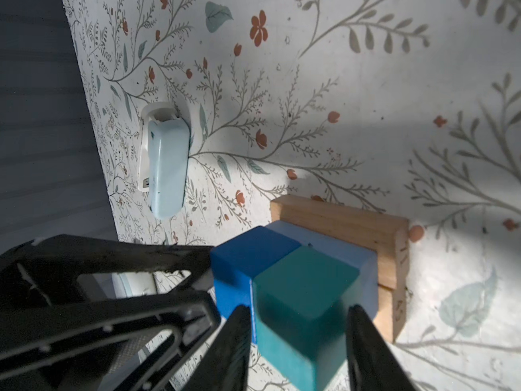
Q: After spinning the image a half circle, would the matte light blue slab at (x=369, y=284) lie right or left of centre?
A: Left.
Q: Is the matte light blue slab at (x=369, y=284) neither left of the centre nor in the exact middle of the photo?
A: Yes.
